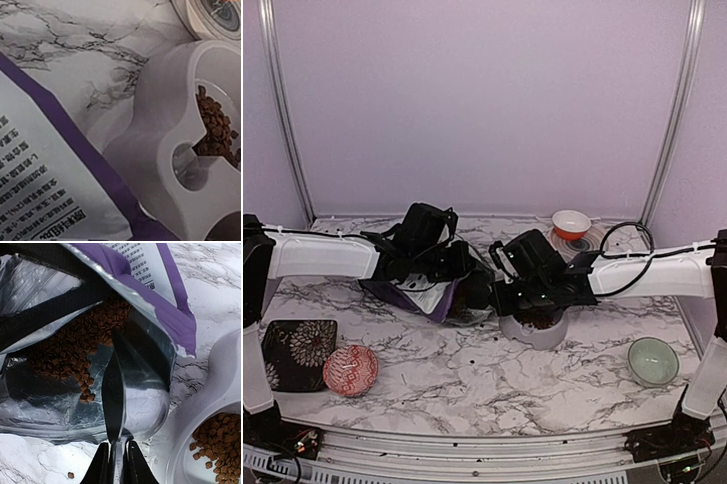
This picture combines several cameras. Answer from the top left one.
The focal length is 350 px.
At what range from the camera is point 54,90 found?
9.90 inches

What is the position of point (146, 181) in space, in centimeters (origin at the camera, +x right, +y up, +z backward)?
(1.6, -3.8, -21.8)

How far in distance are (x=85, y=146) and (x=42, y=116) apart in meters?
0.020

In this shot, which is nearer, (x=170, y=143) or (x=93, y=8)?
(x=170, y=143)

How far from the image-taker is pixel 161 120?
9.82 inches

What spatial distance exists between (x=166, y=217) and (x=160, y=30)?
202mm

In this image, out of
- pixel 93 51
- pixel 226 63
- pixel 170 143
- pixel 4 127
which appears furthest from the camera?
pixel 226 63

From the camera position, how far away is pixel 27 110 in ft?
0.395

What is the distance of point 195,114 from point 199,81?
0.291 feet

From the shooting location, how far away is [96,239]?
0.415 feet

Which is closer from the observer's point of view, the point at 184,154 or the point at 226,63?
the point at 184,154

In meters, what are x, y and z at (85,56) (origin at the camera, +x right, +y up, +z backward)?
(-0.028, 0.052, -0.278)

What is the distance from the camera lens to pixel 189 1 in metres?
0.340

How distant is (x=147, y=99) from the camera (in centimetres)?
27.8

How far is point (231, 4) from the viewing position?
431 mm

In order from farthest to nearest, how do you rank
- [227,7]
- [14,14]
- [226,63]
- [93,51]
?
[227,7] > [226,63] > [93,51] > [14,14]

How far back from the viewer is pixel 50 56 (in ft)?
0.851

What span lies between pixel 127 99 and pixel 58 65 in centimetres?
6.5

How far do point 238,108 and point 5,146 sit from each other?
280 mm

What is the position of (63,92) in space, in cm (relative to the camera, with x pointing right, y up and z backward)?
(-4.3, 2.1, -25.5)

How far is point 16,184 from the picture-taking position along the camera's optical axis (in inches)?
4.68

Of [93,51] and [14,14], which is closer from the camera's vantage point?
[14,14]

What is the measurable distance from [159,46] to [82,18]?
8.4 centimetres
